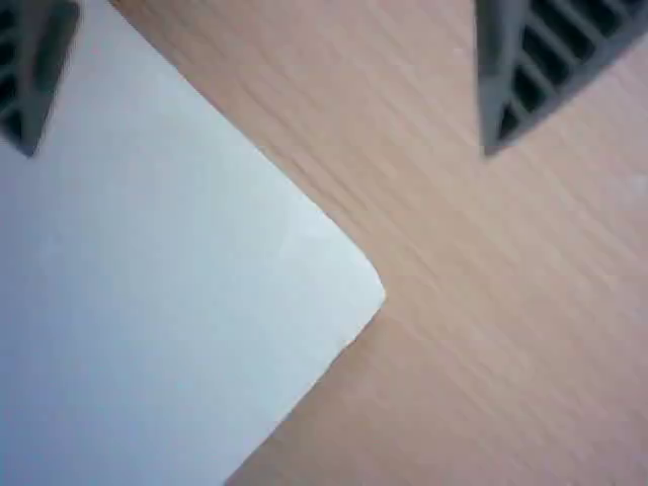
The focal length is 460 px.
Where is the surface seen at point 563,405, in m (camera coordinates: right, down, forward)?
(0.111, 0.075, 0.213)

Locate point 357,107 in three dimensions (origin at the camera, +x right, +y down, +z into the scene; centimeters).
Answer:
(1.6, -6.2, 21.2)

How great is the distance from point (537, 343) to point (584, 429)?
0.150 ft

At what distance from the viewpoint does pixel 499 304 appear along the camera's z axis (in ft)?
0.70

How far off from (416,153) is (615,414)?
150 mm

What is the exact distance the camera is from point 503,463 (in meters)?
0.22

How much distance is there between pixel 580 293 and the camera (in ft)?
0.68

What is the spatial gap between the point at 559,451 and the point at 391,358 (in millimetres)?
88

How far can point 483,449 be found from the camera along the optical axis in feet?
0.72

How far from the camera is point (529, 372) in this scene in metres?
0.21

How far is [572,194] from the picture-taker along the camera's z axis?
0.20 metres

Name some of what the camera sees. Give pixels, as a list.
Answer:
- paper (153, 305)

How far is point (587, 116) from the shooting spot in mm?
199

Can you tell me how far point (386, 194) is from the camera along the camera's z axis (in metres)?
0.21

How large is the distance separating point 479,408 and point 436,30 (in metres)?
0.17
